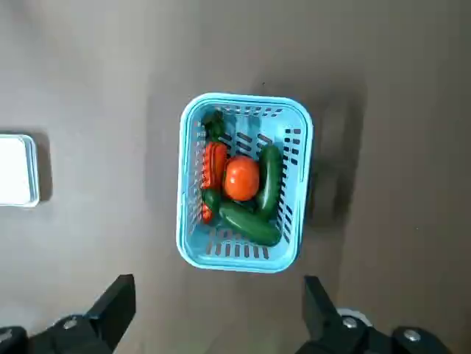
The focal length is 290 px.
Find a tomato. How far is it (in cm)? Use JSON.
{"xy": [242, 179], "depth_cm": 51.3}
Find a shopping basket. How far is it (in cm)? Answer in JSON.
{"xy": [298, 185], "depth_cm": 44.2}
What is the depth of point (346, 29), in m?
0.538
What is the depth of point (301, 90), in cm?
55.8
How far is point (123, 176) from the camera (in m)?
0.593
